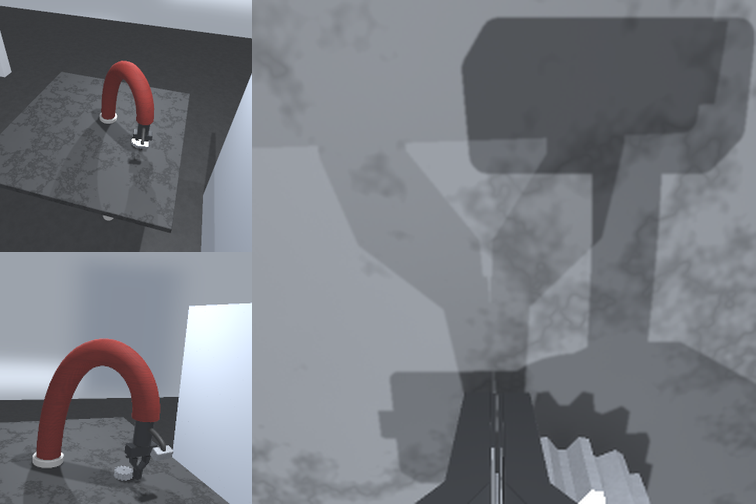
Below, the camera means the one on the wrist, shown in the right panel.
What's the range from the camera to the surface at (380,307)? It's roughly 118 millimetres from the lens.
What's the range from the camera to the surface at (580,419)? It's roughly 133 millimetres from the lens.
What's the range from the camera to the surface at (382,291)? It's roughly 116 millimetres from the lens.
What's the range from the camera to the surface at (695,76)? It's roughly 101 millimetres from the lens.
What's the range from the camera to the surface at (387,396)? It's roughly 127 millimetres from the lens.
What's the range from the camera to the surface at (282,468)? It's roughly 135 millimetres from the lens.
